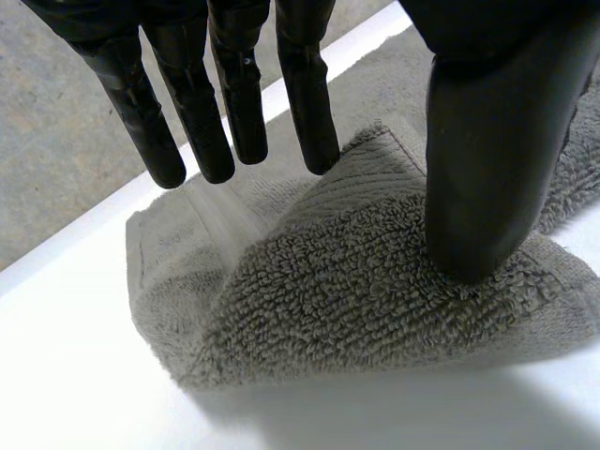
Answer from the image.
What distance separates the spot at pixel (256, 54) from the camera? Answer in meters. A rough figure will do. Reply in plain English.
The spot at pixel (256, 54) lies at roughly 0.63 meters from the camera.
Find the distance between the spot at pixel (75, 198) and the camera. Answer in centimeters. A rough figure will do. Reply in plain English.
In camera coordinates, the spot at pixel (75, 198) has a depth of 57 centimeters.
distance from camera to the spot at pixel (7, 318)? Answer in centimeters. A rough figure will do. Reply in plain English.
Measured from the camera, the spot at pixel (7, 318) is 40 centimeters away.
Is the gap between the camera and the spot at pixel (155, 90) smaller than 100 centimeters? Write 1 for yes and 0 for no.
1
